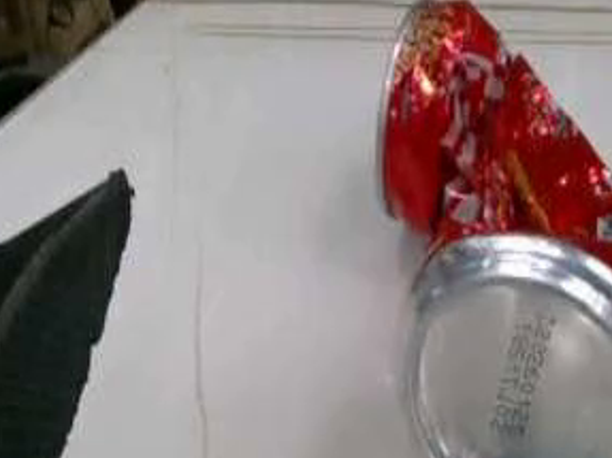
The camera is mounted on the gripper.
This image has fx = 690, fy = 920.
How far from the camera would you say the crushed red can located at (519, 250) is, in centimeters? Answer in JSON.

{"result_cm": 12.3}

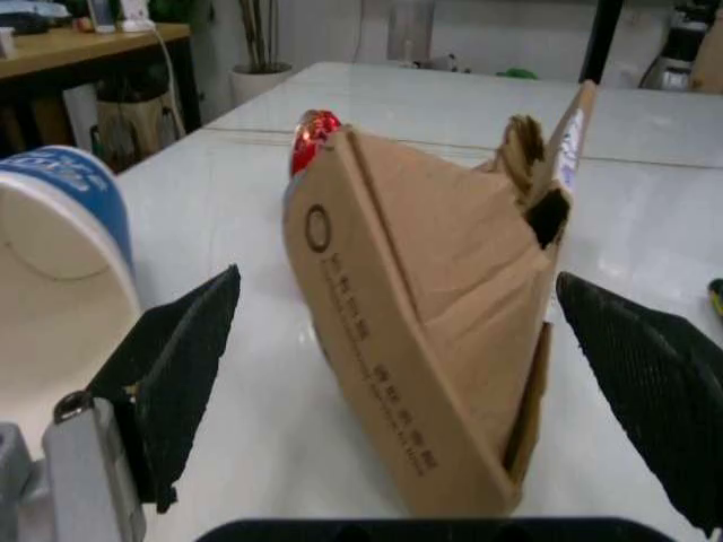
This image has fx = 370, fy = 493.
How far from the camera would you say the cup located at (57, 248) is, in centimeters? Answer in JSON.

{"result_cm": 12.5}

